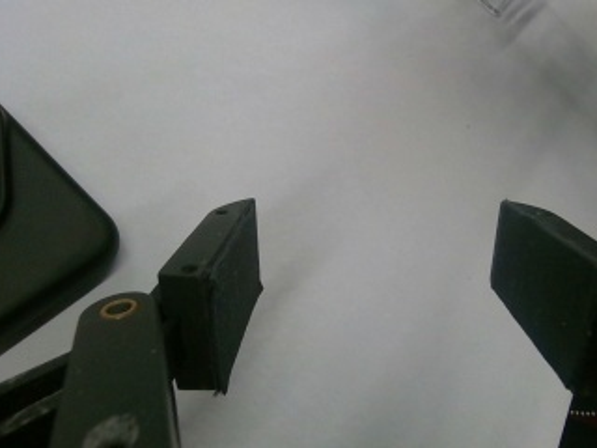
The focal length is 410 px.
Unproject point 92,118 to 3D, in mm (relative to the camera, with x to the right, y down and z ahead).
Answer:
(-77, -40, 159)

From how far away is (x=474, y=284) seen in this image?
0.182 metres

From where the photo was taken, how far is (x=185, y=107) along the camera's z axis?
0.174m

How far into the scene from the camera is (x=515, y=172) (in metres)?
0.227

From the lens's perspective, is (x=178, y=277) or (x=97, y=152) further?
(x=97, y=152)

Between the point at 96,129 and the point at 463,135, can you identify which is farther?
the point at 463,135

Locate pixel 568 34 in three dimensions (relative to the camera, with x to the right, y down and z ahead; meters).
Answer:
(0.233, -0.164, 0.328)

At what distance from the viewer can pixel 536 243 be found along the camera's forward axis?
0.087 meters

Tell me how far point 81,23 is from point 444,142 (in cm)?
18.0

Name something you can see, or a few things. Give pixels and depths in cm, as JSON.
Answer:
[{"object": "black case", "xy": [15, 232], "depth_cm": 12.5}]

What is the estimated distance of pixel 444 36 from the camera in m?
0.262

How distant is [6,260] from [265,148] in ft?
0.323

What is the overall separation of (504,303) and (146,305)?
8.6 centimetres

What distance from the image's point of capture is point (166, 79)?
0.582 feet

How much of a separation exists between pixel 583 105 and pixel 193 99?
28.5 centimetres

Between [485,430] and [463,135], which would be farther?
[463,135]

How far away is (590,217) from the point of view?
0.232 metres

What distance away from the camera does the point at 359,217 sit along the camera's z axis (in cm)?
17.8
